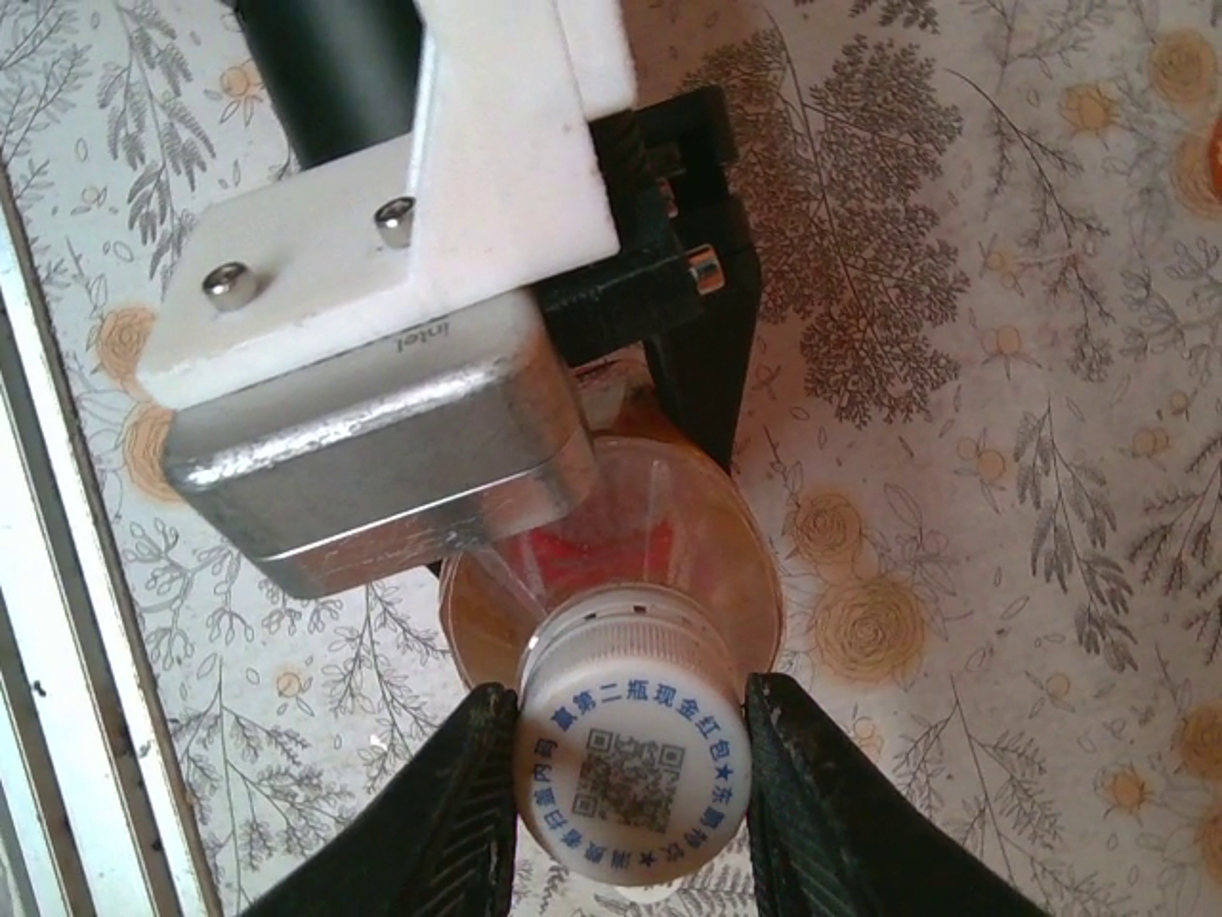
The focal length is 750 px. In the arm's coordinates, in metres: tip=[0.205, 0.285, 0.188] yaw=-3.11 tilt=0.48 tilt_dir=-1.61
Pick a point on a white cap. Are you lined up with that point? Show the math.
White cap: at (621, 774)
Spot straight below the gripper: (629, 714)
Gap right in the picture ≈ -0.001 m
Gap up in the picture ≈ -0.006 m
Picture right, in the arm's axes = (cos(yaw), sin(yaw)) = (cos(-3.11), sin(-3.11)) = (-1.000, -0.032)
Picture up, in the arm's axes = (-sin(yaw), cos(yaw)) = (0.032, -1.000)
Move = gap right × picture right + gap up × picture up = -0.001 × (-1.000, -0.032) + (-0.006) × (0.032, -1.000) = (0.001, 0.006) m
New position = tip + move = (0.205, 0.285) + (0.001, 0.006) = (0.206, 0.291) m
Distance to move = √(0.001² + 0.006²) = 0.006 m
Lined up (within 0.02 m)? 0.006 < 0.02, so yes
